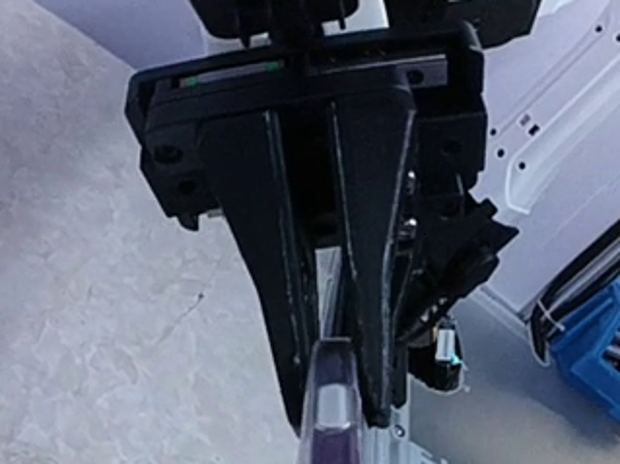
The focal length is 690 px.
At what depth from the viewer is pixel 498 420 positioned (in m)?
0.598

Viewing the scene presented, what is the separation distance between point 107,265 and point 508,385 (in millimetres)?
424

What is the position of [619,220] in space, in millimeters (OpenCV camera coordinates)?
(358, -20, 745)

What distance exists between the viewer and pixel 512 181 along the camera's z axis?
0.502 metres

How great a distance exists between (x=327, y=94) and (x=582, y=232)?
66.2 cm

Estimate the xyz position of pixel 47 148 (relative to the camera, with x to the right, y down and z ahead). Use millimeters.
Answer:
(-188, -63, 470)

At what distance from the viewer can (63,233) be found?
41.8cm

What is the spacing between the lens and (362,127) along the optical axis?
0.169 meters

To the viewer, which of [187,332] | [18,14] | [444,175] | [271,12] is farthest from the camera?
[18,14]

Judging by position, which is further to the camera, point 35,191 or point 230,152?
point 35,191

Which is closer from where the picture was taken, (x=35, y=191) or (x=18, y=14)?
(x=35, y=191)

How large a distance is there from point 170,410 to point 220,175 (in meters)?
0.238

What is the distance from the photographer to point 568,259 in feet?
2.549

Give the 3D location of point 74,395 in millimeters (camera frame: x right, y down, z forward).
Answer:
(-123, 83, 337)

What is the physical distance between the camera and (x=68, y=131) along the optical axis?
50.4cm

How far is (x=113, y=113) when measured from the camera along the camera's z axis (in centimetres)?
56.0

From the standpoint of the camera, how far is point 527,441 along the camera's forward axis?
0.606 metres

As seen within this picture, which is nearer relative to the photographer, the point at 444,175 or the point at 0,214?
the point at 444,175

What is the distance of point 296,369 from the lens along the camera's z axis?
0.514 ft

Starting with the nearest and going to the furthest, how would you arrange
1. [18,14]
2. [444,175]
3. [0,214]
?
[444,175]
[0,214]
[18,14]

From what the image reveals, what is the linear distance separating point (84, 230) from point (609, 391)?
0.623 m

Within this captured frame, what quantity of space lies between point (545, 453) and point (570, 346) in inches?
7.57

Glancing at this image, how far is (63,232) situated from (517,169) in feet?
1.072
